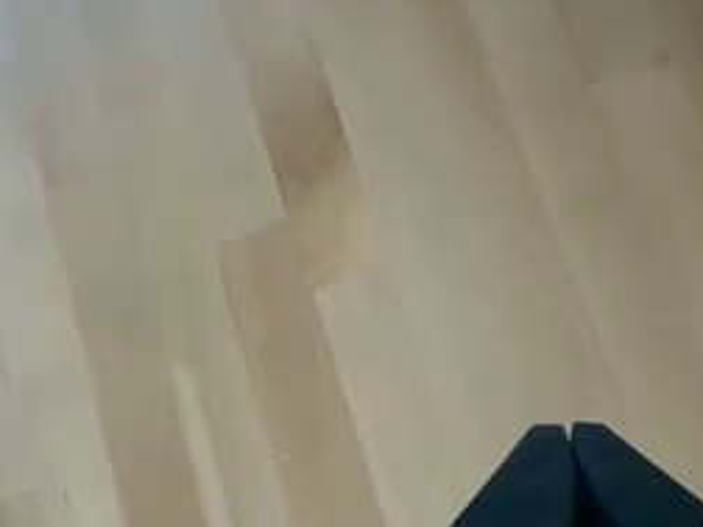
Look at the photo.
the surface at (205,15) / the surface at (556,422) distance: 340 mm
viewer distance to the surface at (179,179): 570 mm
Distance (the surface at (500,140), the surface at (179,179)): 197 mm
depth margin the surface at (205,15) over the surface at (556,422): 138 mm
the surface at (140,76) depth value: 599 mm
